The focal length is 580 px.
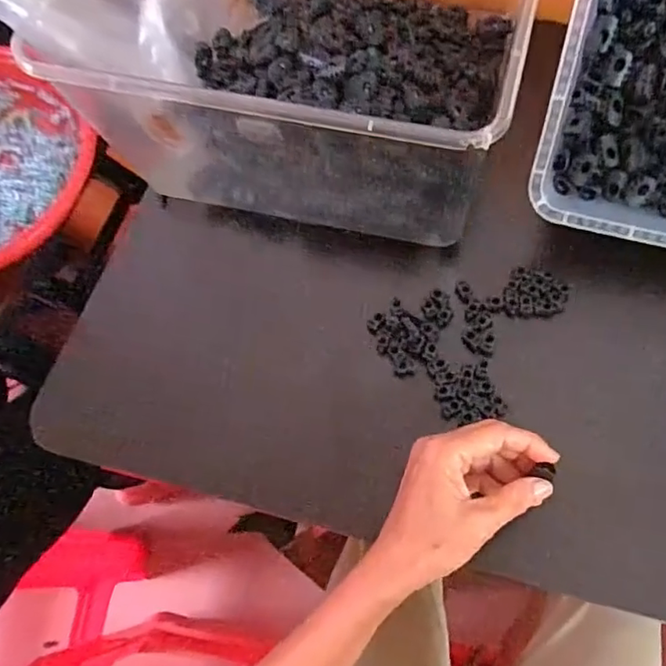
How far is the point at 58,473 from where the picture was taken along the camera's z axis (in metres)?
0.698

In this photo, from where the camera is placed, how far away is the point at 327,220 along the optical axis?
0.485m

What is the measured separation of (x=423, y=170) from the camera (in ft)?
1.449

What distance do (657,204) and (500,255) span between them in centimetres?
13.7

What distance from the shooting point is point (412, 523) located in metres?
0.315

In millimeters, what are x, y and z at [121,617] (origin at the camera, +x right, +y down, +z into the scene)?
(-363, 514, 1037)

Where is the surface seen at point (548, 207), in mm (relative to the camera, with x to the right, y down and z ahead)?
(149, -82, 384)

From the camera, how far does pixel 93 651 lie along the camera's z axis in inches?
31.59

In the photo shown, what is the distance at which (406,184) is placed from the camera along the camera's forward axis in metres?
0.445

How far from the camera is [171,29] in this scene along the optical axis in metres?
0.532

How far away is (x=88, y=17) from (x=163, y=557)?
1.030m

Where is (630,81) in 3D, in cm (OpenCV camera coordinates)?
(19.8, -16.2, 37.3)

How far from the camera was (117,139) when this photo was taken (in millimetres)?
479

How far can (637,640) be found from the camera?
0.501 meters

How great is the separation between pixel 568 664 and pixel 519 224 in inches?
15.97
